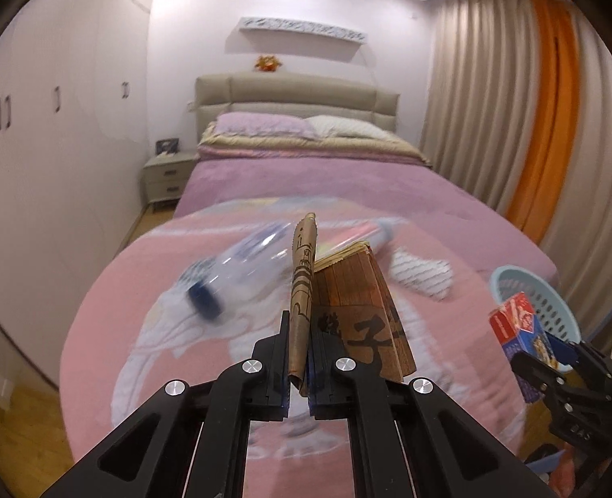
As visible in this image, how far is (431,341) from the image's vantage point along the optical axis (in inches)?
9.36

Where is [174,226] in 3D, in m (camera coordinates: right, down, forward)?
(-0.213, -0.037, 0.360)

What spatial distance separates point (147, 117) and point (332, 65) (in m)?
1.734

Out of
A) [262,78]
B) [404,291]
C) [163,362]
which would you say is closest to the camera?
[163,362]

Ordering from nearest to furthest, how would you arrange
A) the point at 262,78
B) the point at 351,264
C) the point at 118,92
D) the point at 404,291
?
the point at 351,264 < the point at 404,291 < the point at 118,92 < the point at 262,78

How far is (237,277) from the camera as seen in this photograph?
245 mm

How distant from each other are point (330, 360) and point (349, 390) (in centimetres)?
1.5

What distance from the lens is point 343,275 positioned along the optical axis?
135mm

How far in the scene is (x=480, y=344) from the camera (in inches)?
9.03

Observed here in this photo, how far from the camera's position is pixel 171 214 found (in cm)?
178.8

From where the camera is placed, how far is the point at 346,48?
174.3cm

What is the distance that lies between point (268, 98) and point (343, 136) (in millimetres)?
723

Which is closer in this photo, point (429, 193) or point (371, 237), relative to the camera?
point (371, 237)

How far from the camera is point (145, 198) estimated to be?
1.803 meters

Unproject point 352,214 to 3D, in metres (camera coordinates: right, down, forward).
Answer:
(0.084, -0.062, 0.443)

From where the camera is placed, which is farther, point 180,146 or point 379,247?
point 180,146

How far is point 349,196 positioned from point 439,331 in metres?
0.842

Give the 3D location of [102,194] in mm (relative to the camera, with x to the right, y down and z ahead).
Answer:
(-1187, -333, 1063)

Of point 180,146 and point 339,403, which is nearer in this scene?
point 339,403

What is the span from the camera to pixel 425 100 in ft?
7.139

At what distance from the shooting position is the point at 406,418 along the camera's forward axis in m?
0.060

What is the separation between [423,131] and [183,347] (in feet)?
9.636
